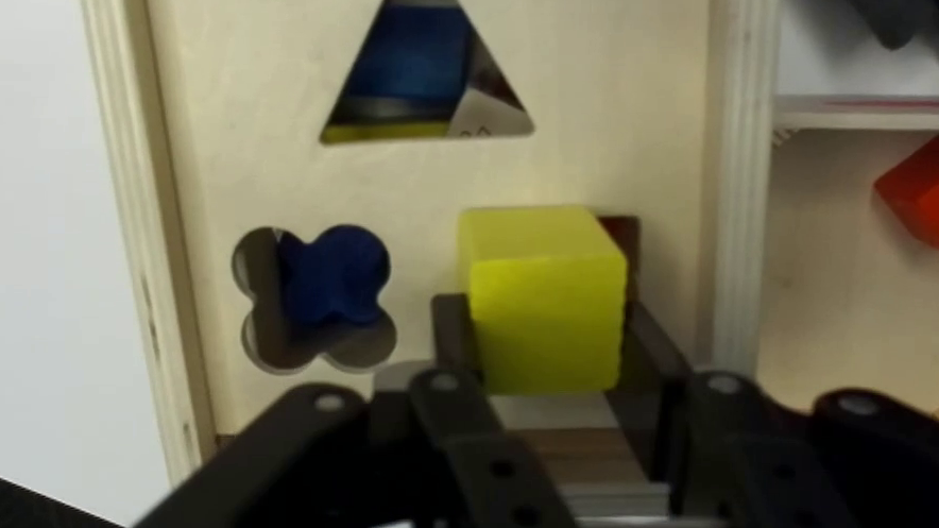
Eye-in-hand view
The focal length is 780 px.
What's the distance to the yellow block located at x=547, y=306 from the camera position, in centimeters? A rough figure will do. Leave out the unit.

16

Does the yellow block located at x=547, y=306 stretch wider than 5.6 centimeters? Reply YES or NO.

NO

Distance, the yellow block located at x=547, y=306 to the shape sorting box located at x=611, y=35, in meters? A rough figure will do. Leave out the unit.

0.06

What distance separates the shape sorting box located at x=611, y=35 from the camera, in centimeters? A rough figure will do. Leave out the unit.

16

